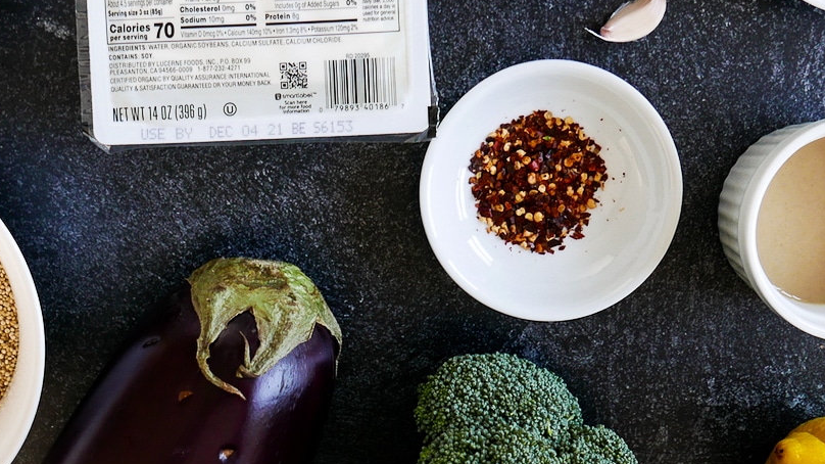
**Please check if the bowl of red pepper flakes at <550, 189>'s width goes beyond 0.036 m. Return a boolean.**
true

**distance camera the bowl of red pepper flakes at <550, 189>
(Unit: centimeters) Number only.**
39.1

